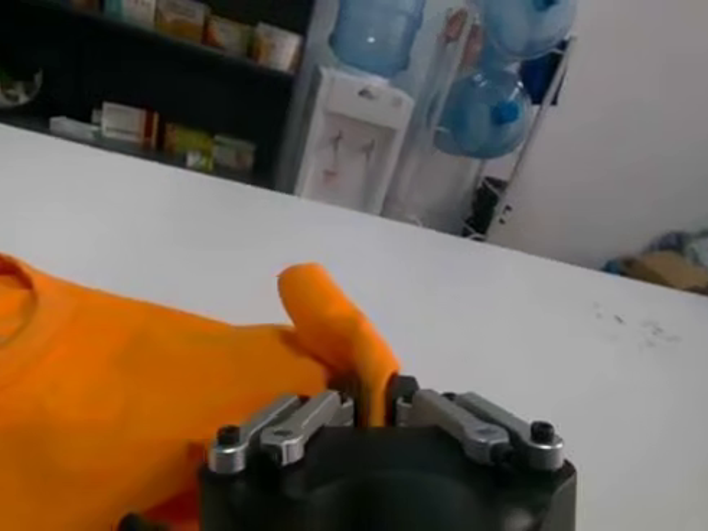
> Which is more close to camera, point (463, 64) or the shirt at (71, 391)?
the shirt at (71, 391)
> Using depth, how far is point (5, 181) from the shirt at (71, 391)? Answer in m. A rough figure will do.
0.28m
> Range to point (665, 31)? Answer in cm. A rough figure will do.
180cm
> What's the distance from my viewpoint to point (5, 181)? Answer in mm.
414mm
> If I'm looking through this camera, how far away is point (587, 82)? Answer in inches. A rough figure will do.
73in
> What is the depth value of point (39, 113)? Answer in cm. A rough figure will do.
159cm
